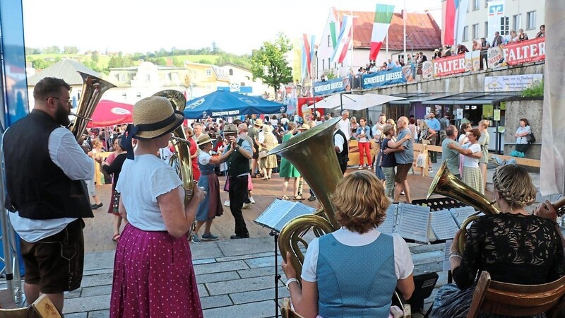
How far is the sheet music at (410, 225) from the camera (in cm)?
313.5
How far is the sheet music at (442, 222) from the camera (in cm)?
323.6
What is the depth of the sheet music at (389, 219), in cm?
317.2
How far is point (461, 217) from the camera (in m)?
3.35
